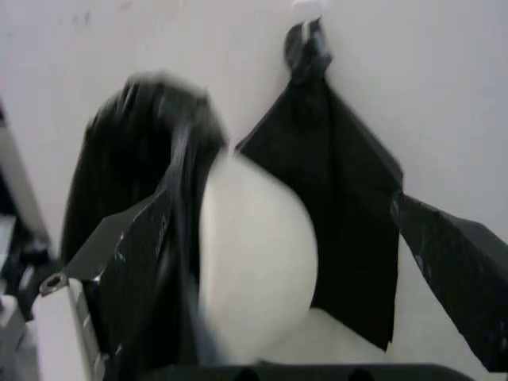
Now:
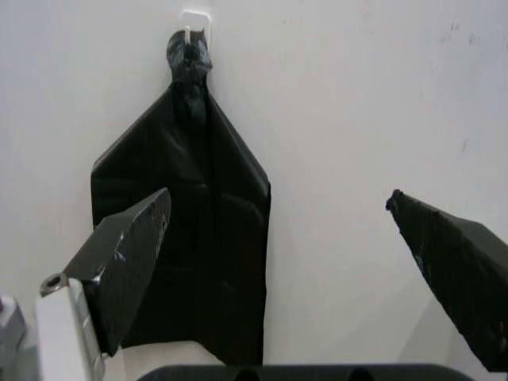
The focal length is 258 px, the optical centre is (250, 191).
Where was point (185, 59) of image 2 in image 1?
[304, 58]
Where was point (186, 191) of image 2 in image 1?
[308, 184]
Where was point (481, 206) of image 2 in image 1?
out of view
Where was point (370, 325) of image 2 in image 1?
out of view
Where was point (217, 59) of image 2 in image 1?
[333, 44]
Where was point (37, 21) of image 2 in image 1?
[160, 48]
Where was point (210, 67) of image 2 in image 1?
[330, 59]
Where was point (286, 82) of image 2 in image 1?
[417, 52]
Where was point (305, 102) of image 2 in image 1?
[441, 71]
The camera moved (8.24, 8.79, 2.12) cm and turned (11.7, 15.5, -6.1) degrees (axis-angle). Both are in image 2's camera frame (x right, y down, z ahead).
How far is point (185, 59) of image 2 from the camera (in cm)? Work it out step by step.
In image 1: (304, 58)
Lens distortion: small, but non-square pixels can throw off triangulation
Depth ≈ 39.2 cm
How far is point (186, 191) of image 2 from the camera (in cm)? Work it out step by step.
In image 1: (308, 184)
Lens distortion: small
With the camera's turn undone = (308, 184) rotated by (-11.7, -15.5, 6.1) degrees = (235, 239)
Disparity in x = 235 - 186 = 49 px
Pixels from centre = 235 - 250 = -15 px
Depth = (focal length · move right - pixels from centre · move ahead) / disparity = (258 · 8.24 - (-15) · 2.12) / 49 = (2125.92 - (-31.8)) / 49 = 2157.72 / 49 = 44.0 cm
